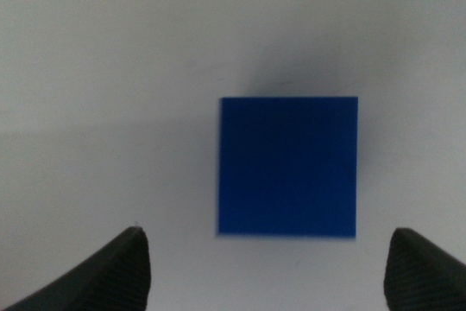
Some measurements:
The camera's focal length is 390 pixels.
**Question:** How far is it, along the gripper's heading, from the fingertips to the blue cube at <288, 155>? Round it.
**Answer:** 4 centimeters.

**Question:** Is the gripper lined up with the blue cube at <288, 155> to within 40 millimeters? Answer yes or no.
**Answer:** Yes.

